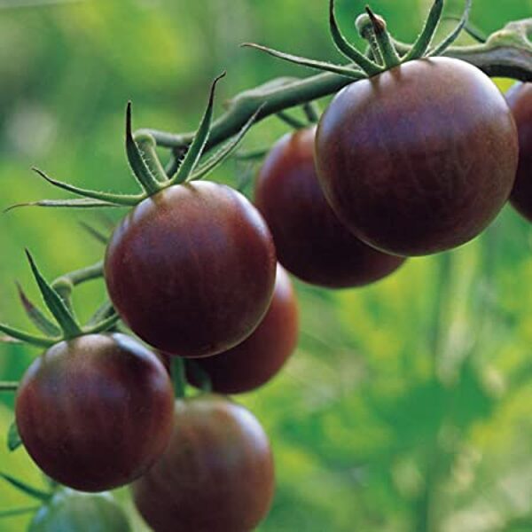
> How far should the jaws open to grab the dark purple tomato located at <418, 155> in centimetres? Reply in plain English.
The width of the dark purple tomato located at <418, 155> is 3.1 cm.
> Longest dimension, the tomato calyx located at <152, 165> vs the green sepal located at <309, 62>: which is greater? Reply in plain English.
Setting the tomato calyx located at <152, 165> against the green sepal located at <309, 62>, the bigger one is the tomato calyx.
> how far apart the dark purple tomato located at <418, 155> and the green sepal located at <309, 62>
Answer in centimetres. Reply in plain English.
A straight line from the dark purple tomato located at <418, 155> to the green sepal located at <309, 62> would be 2.2 cm long.
